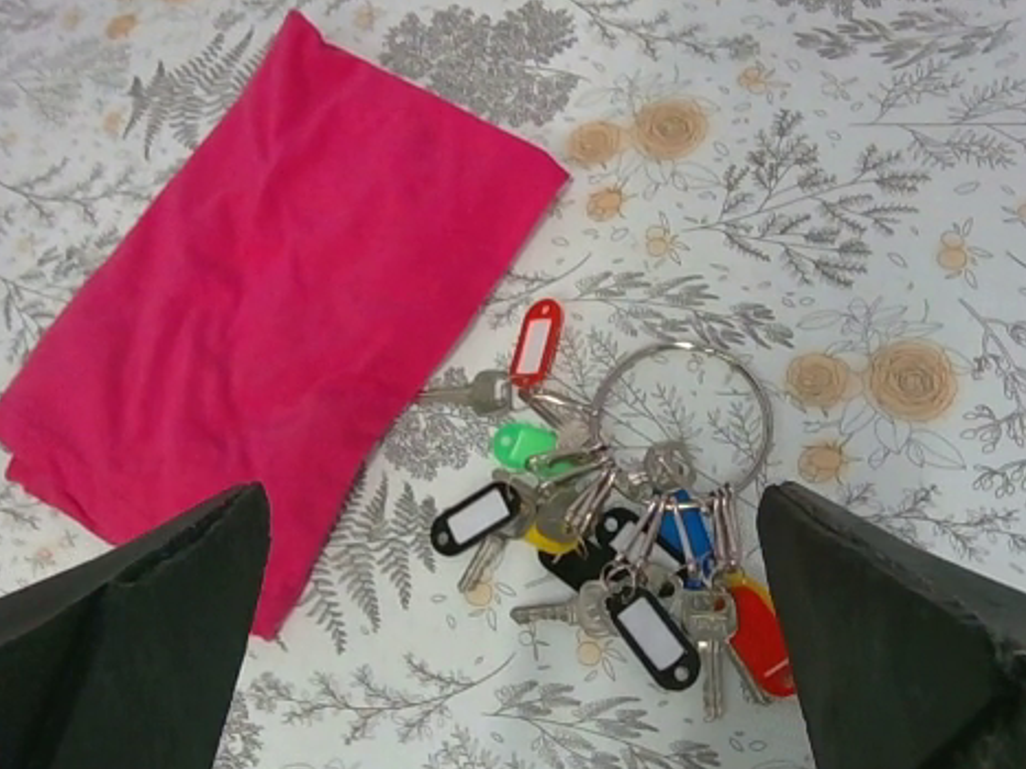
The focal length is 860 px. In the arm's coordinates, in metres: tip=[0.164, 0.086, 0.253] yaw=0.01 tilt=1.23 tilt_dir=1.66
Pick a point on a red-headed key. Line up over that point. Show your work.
Red-headed key: pixel (534, 357)
Going straight down, the gripper lands at: (644, 623)
Error right in the image ≈ -0.049 m
Error up in the image ≈ 0.130 m
Image right, in the arm's axes = (cos(yaw), sin(yaw)) = (cos(0.01), sin(0.01)) = (1.000, 0.010)
Image up, in the arm's axes = (-sin(yaw), cos(yaw)) = (-0.010, 1.000)
Move = error right · image right + error up · image up = -0.049 · (1.000, 0.010) + 0.130 · (-0.010, 1.000) = (-0.050, 0.130) m
Goal = tip + move = (0.164, 0.086) + (-0.050, 0.130) = (0.114, 0.216) m
Length of the move = √((-0.050)² + 0.130²) = 0.139 m
Lined up before moving (within 0.02 m)? 0.139 ≥ 0.02, so no
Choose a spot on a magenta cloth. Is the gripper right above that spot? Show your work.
Magenta cloth: pixel (284, 297)
Going straight down, the gripper lands at: (644, 623)
Error right in the image ≈ -0.181 m
Error up in the image ≈ 0.171 m
Image right, in the arm's axes = (cos(yaw), sin(yaw)) = (cos(0.01), sin(0.01)) = (1.000, 0.010)
Image up, in the arm's axes = (-sin(yaw), cos(yaw)) = (-0.010, 1.000)
Move = error right · image right + error up · image up = -0.181 · (1.000, 0.010) + 0.171 · (-0.010, 1.000) = (-0.183, 0.169) m
Goal = tip + move = (0.164, 0.086) + (-0.183, 0.169) = (-0.019, 0.255) m
Length of the move = √((-0.183)² + 0.169²) = 0.249 m
Lined up (within 0.02 m)? 0.249 ≥ 0.02, so no
